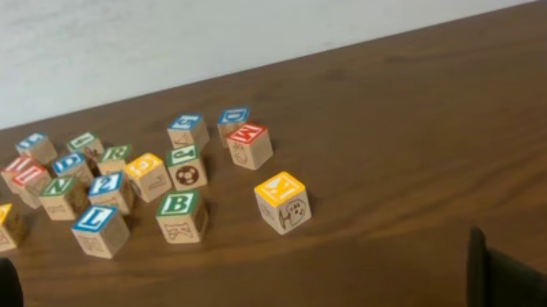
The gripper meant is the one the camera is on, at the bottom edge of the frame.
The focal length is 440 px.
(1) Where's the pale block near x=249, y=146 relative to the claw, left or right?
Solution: right
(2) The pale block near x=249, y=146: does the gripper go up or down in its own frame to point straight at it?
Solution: down
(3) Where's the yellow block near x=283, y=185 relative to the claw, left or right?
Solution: right
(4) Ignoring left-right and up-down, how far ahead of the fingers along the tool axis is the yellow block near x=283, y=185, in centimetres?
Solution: 21.6
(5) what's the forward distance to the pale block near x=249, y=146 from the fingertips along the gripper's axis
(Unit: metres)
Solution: 0.289
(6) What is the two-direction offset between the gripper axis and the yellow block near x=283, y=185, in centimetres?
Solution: right: 3.5 / down: 10.1
